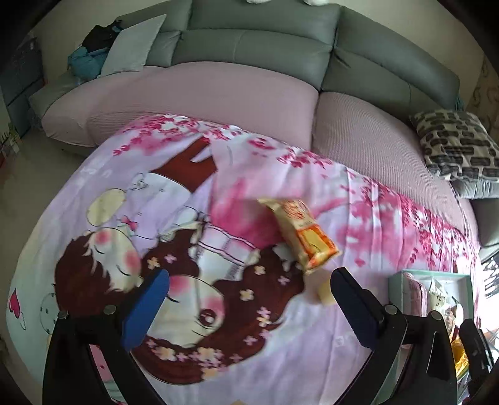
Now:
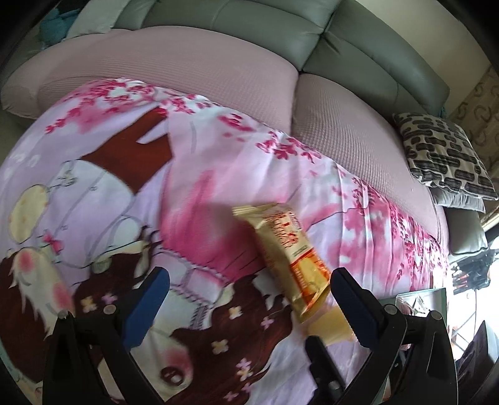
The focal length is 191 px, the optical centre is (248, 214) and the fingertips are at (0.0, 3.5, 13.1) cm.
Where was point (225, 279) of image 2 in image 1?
[254, 246]
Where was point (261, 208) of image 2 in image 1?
[280, 200]
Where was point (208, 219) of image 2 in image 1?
[242, 208]
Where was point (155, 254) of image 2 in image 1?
[206, 229]
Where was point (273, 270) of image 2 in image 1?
[289, 243]
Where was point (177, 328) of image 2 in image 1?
[216, 279]
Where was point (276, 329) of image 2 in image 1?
[291, 286]
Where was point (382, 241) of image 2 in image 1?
[391, 227]
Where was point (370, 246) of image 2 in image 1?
[378, 231]
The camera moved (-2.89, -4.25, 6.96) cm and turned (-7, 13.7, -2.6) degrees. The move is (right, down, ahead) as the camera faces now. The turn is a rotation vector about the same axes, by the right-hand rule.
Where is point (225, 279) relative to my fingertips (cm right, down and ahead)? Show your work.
Match in image 1: (254, 246)
Lens distortion: small
With the camera's turn undone = (254, 246) rotated by (7, -13.7, 2.6) degrees = (207, 222)
Shift in y = 222 - 279 = -57 px
Pixels from centre = 222 - 214 = 8 px
Depth = (focal length * move down - pixels from centre * move ahead) / shift = (191 * (-4.25) - 8 * 6.96) / (-57) = (-811.75 - 55.68) / (-57) = -867.43 / (-57) = 15.2 cm
Right of the camera: about -1.9 cm
Down from the camera: about 5.4 cm
From the fingertips = (right, down, depth) - fingertips = (-1.9, 5.4, 15.2) - (0.0, 3.5, 13.1) = (-1.9, 1.9, 2.1) cm
Between the fingers? no
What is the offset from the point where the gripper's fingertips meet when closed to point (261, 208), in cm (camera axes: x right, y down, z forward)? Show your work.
Match in image 1: (280, 200)
Lens distortion: small
With the camera's turn undone = (280, 200) rotated by (7, -13.7, 2.6) degrees = (235, 177)
Shift in y = 177 - 208 = -31 px
Pixels from centre = 177 - 214 = -37 px
Depth = (focal length * move down - pixels from centre * move ahead) / shift = (191 * (-4.25) - (-37) * 6.96) / (-31) = (-811.75 - (-257.52)) / (-31) = -554.23 / (-31) = 17.9 cm
Right of the camera = (x - centre x) * depth / focal length = (261 - 248) * 17.9 / 191 = 1.2 cm
Down from the camera = (y - centre y) * depth / focal length = (208 - 214) * 17.9 / 191 = -0.6 cm
From the fingertips = (right, down, depth) - fingertips = (1.2, -0.6, 17.9) - (0.0, 3.5, 13.1) = (1.2, -4.1, 4.8) cm
Between the fingers? no
